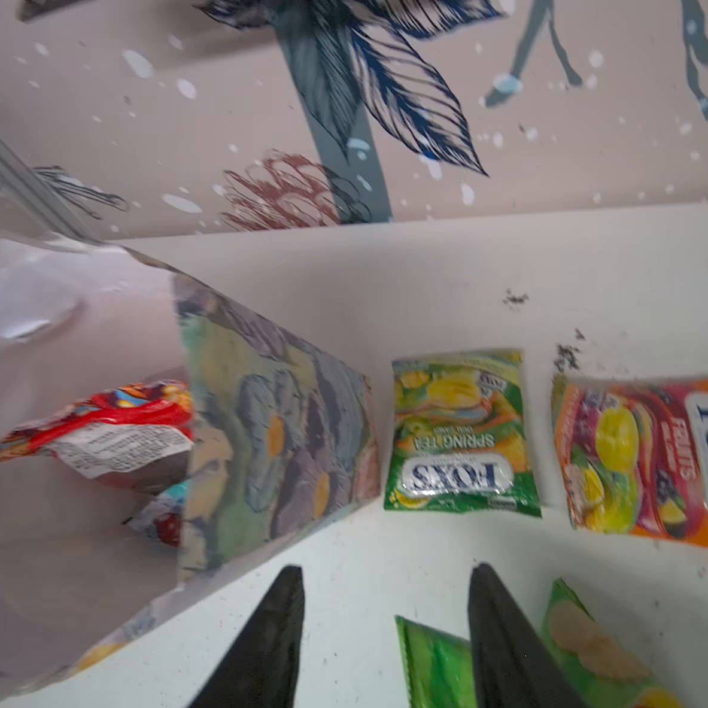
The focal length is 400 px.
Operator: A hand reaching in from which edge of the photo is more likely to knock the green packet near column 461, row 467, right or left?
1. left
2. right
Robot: 2
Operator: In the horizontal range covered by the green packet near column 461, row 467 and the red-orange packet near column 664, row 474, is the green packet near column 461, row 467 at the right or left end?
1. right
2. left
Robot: 2
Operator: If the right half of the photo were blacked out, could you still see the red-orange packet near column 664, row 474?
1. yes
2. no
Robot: 2
